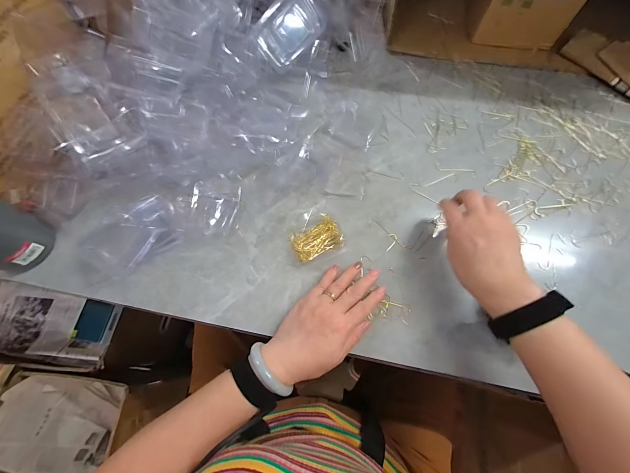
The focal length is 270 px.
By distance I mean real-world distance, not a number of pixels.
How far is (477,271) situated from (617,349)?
10.43 inches

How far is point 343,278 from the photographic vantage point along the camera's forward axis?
0.364 m

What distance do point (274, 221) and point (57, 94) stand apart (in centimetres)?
32.5

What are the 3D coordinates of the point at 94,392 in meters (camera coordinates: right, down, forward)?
(-0.685, 0.484, 0.853)

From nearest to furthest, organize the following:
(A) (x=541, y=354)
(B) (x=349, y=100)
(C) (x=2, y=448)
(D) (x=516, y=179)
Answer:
1. (A) (x=541, y=354)
2. (D) (x=516, y=179)
3. (B) (x=349, y=100)
4. (C) (x=2, y=448)

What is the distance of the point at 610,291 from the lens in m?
0.381

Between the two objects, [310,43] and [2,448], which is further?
[2,448]

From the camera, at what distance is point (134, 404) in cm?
63.1

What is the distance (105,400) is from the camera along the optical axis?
88.2 cm

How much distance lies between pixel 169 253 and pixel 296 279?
0.186 m

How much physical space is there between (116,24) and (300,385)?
3.231 feet

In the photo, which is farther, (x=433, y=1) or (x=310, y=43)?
(x=433, y=1)

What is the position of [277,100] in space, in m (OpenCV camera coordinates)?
(-0.063, -0.231, 0.466)

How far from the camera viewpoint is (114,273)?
388 millimetres

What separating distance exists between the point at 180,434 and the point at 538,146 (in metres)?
0.650

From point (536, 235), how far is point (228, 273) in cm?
44.8

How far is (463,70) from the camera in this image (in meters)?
0.525

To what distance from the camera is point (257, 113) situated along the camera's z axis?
44.6 cm

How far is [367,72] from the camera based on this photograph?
0.516 meters

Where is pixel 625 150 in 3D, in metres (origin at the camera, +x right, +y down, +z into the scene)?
(0.527, -0.145, 0.466)

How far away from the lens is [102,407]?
2.866ft

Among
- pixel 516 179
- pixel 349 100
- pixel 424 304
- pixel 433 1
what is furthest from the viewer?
pixel 433 1
